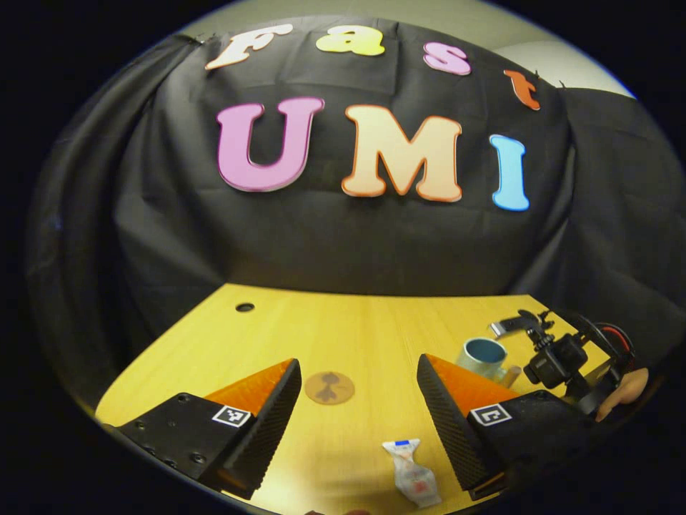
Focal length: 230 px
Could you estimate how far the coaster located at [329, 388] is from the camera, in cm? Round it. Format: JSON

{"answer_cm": 32}

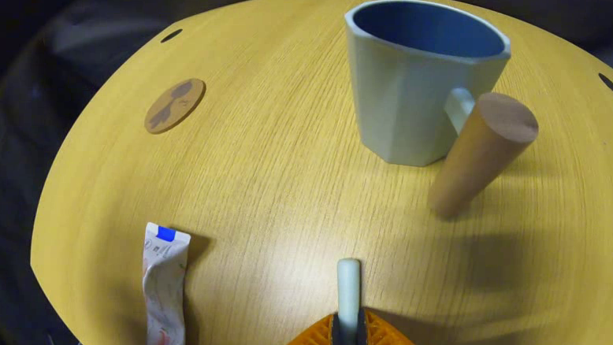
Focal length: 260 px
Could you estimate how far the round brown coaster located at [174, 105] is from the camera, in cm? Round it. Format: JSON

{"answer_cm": 26}

